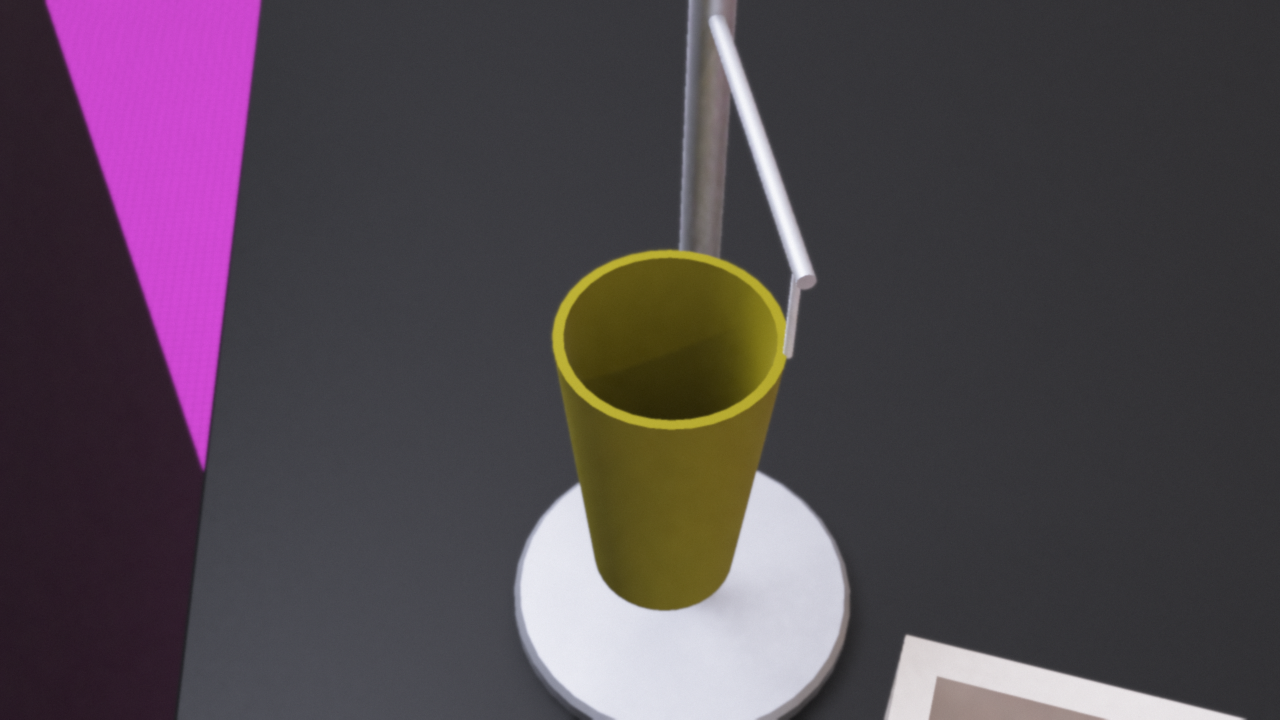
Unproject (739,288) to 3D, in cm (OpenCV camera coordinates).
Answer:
(2.9, -2.1, 46.9)

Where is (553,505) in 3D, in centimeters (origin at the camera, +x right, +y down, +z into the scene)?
(-4.1, 6.9, 77.2)

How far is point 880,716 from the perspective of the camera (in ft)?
2.351

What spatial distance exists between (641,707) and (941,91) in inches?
17.96

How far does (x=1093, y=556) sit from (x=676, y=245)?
11.02 inches

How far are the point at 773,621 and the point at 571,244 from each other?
265 millimetres

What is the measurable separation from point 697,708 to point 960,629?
0.431 feet

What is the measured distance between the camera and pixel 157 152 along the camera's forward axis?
2.279 meters

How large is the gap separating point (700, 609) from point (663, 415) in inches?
9.33

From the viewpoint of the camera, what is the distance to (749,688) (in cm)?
70.9

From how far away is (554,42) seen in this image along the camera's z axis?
1.010 meters

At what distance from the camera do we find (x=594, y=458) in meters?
0.460

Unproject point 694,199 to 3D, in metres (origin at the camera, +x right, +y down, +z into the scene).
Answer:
(0.018, -0.054, 0.545)

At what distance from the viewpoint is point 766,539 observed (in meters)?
0.759

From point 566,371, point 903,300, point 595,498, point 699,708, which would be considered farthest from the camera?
point 903,300

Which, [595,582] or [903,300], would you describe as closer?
[595,582]

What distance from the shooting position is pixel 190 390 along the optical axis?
2.007 m

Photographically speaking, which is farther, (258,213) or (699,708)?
(258,213)

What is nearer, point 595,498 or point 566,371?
point 566,371

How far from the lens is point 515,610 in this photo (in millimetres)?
737

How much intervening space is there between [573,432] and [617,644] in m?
0.278

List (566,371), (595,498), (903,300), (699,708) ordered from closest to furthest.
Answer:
(566,371) → (595,498) → (699,708) → (903,300)

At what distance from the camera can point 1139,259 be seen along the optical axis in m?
0.895
